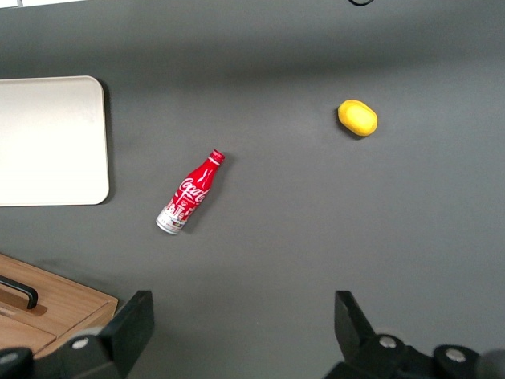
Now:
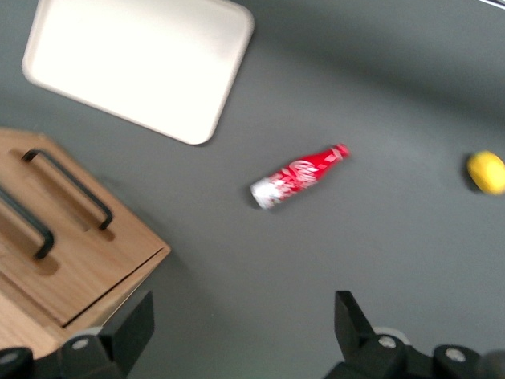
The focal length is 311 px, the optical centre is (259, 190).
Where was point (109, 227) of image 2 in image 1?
[40, 303]
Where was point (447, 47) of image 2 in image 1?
[273, 27]
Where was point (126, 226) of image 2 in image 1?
[65, 296]
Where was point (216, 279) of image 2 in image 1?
[167, 311]
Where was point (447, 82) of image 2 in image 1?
[287, 55]
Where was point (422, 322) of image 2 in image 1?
[369, 277]
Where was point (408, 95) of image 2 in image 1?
[258, 82]
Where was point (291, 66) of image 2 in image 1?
[149, 103]
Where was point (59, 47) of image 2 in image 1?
out of view
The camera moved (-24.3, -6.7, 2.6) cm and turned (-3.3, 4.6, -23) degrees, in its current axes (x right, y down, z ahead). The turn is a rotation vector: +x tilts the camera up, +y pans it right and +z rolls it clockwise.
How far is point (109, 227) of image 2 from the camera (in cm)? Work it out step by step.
Match in image 1: (40, 303)
Lens distortion: small
Without the rotation = (40, 303) rotated by (3.3, -4.6, 23) degrees = (-22, 186)
Shift in x = -22 - 109 = -131 px
Pixels from centre = -22 - 259 = -281 px
Depth = (focal length * move right - pixels from centre * move ahead) / shift = (311 * (-24.3) - (-281) * 2.6) / (-131) = (-7557.3 - (-730.6)) / (-131) = -6826.7 / (-131) = 52.1 cm
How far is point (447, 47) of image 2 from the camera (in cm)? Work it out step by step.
Match in image 1: (273, 27)
Lens distortion: small
Without the rotation = (273, 27) rotated by (3.3, -4.6, 23) degrees = (316, 20)
Shift in x = 316 - 447 = -131 px
Pixels from centre = 316 - 259 = 57 px
Depth = (focal length * move right - pixels from centre * move ahead) / shift = (311 * (-24.3) - 57 * 2.6) / (-131) = (-7557.3 - 148.2) / (-131) = -7705.5 / (-131) = 58.8 cm
